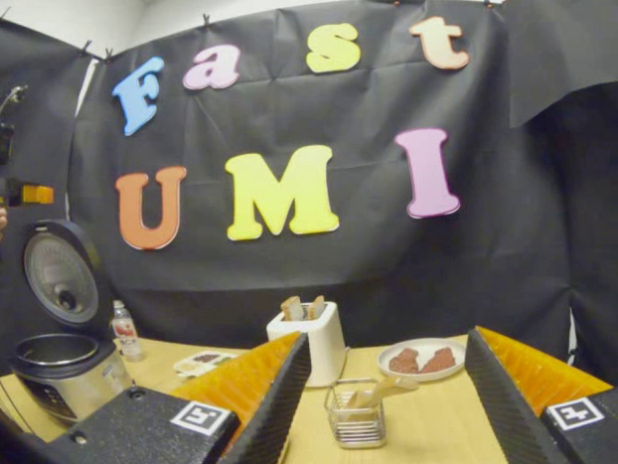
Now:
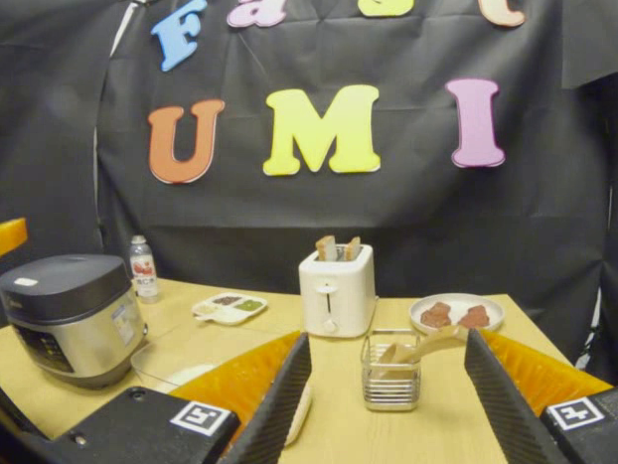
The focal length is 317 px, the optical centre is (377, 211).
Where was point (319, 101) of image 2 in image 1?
[275, 164]
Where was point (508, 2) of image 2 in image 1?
[451, 43]
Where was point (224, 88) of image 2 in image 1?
[184, 154]
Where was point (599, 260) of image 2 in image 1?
[566, 288]
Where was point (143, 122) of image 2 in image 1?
[111, 188]
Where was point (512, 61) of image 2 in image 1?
[459, 105]
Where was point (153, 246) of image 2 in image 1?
[131, 310]
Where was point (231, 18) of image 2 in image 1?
[187, 79]
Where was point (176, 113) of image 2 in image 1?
[141, 180]
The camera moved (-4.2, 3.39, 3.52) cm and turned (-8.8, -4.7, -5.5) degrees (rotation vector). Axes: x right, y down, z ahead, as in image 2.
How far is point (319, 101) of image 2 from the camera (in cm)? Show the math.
In image 1: (275, 164)
Lens distortion: too large to triangulate
Depth: about 86.6 cm
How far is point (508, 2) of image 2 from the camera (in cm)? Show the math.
In image 1: (451, 43)
Lens distortion: too large to triangulate
Depth: about 77.1 cm
